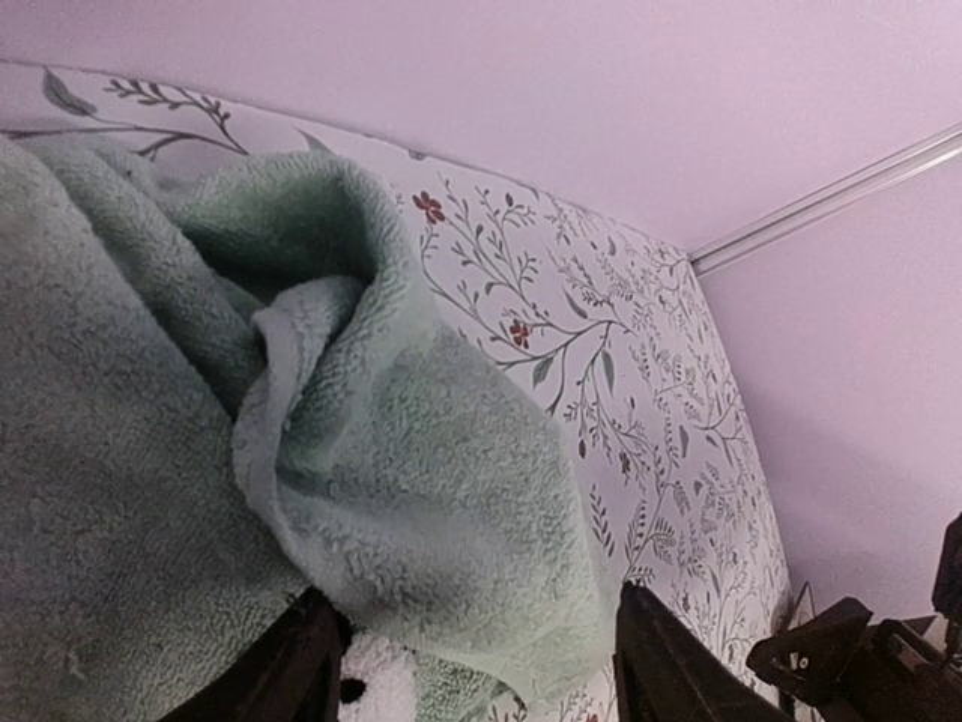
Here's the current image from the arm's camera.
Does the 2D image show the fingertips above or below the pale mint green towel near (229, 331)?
below
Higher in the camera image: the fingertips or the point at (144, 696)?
the fingertips
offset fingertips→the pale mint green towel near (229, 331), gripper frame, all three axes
52 mm left, then 49 mm up, then 29 mm forward
